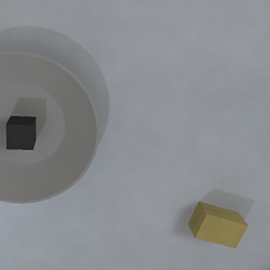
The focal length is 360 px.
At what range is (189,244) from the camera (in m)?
0.452

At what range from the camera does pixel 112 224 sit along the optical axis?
1.395 ft

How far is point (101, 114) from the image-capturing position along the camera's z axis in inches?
14.75

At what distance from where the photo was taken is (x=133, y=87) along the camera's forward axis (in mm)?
370

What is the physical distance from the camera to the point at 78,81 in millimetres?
333

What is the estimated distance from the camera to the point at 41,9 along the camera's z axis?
1.073 feet

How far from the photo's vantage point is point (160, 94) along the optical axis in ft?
1.237
